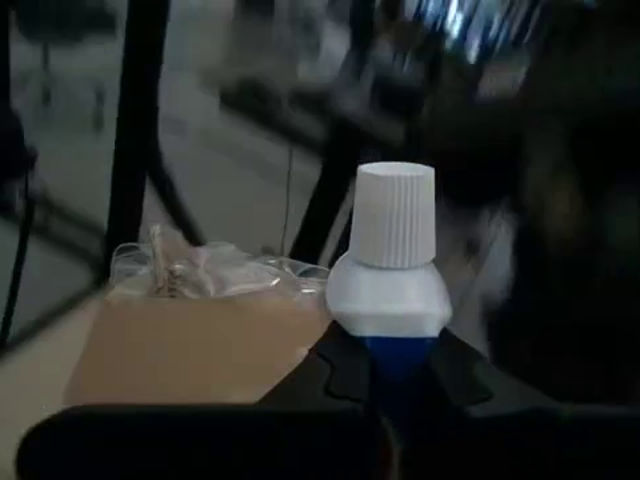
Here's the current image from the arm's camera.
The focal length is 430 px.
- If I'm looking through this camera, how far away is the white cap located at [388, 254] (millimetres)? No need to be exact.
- Looks like 83 mm.
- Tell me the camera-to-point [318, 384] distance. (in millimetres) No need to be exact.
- About 64 mm.
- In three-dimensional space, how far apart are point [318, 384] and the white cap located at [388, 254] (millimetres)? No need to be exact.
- It's about 30 mm.
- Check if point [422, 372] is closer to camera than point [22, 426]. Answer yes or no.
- yes
